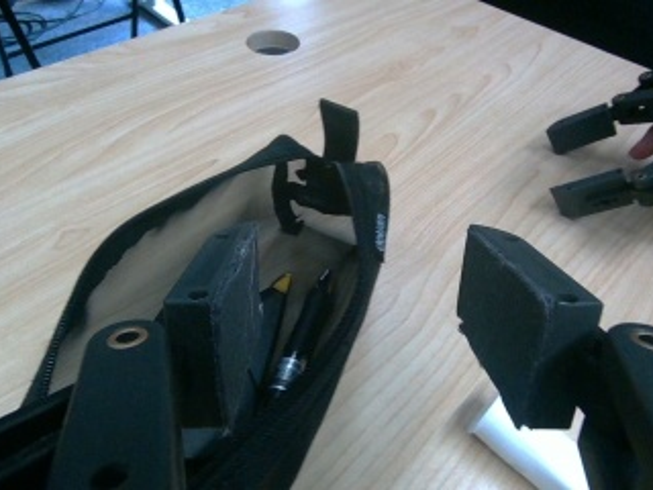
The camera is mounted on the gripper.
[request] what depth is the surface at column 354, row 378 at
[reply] 0.208 m.
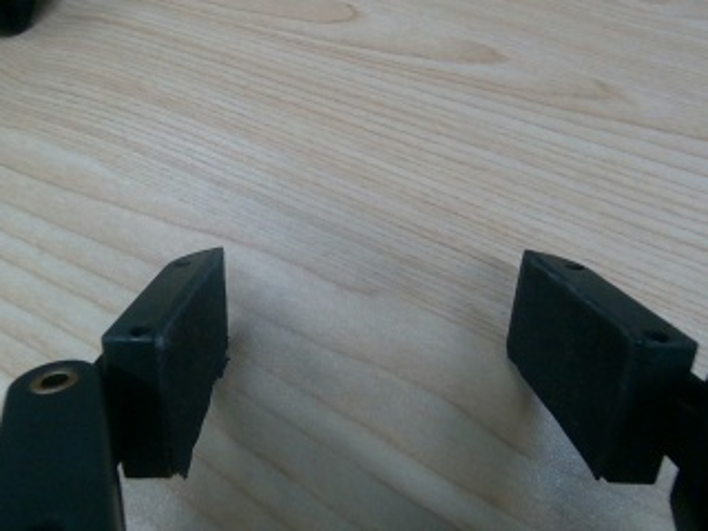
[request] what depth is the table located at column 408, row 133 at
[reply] 0.137 m.
